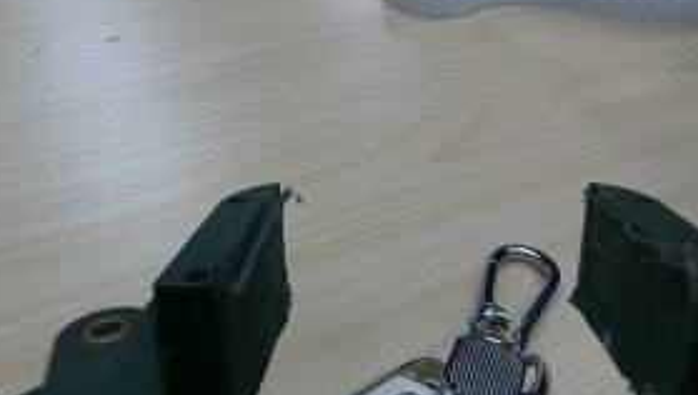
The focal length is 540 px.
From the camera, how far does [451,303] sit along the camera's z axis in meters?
0.15

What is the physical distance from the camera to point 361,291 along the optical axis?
0.15m

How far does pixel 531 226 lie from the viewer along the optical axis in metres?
0.17

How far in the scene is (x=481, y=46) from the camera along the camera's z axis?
27.7cm

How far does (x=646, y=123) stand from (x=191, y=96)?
19.4cm

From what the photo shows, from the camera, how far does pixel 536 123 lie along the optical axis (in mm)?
222

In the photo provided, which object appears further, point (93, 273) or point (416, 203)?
point (416, 203)

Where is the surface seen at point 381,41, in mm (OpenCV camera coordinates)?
(17, -80, 276)

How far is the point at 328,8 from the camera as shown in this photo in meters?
0.30

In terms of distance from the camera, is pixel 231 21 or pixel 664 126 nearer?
pixel 664 126

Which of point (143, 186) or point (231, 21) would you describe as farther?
point (231, 21)

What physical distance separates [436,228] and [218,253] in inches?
4.16

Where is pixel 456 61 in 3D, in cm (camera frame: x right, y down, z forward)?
(5.3, -6.7, 26.4)

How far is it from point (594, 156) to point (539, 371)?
0.12 m

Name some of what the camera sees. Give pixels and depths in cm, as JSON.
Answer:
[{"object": "silver carabiner clip", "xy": [516, 281], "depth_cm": 15.5}]

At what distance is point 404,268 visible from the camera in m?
0.16

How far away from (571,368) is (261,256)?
91mm

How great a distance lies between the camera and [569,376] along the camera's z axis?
13.2 cm
